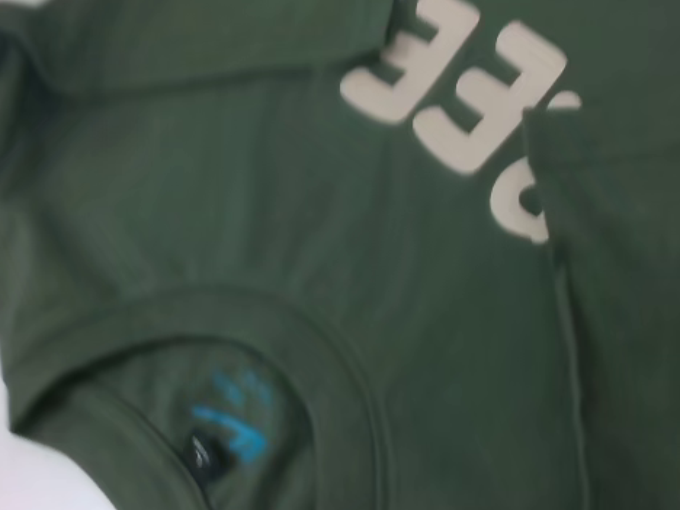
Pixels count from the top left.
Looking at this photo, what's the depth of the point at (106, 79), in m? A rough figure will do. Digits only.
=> 0.43
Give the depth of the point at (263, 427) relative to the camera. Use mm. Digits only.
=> 308
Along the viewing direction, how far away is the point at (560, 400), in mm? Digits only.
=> 264
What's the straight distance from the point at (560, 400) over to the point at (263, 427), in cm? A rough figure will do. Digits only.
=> 10
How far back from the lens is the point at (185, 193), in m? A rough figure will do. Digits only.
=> 0.38
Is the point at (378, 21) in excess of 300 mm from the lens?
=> yes
